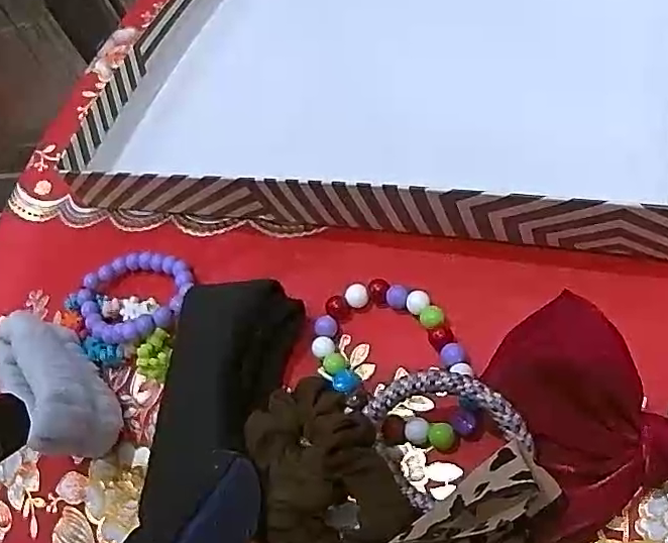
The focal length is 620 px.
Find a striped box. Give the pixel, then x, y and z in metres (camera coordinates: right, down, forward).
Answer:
[393, 211], at (0.023, -0.024, 0.248)

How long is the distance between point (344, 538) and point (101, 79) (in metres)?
0.366

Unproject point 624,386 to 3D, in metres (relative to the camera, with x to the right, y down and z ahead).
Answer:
(0.089, 0.036, 0.176)

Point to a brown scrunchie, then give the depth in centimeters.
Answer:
(317,462), 20.9 centimeters

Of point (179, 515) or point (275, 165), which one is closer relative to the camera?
point (179, 515)

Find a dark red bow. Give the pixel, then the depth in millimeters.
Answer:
[644,426], 172 millimeters

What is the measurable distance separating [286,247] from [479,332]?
0.102 m

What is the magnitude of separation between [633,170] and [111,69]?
0.366 metres

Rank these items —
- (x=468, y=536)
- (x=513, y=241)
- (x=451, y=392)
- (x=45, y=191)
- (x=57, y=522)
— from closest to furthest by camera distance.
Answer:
(x=468, y=536)
(x=451, y=392)
(x=513, y=241)
(x=57, y=522)
(x=45, y=191)

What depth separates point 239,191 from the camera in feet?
0.900

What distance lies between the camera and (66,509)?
0.871 ft

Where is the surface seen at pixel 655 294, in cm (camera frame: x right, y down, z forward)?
(12.1, 0.9, 21.4)

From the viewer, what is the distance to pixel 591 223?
8.24 inches

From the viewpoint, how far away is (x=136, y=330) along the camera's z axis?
27.4cm

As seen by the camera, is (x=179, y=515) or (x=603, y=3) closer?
(x=179, y=515)

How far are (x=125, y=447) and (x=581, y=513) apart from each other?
0.651 ft

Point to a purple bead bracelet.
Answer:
(129, 292)

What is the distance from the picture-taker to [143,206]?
0.332 metres

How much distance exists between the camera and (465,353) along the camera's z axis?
8.84 inches

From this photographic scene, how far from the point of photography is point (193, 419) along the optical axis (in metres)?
0.228

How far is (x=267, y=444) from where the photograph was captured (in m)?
0.221

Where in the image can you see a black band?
[222,367]

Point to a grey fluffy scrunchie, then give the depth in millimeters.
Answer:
[53,382], 242 millimeters
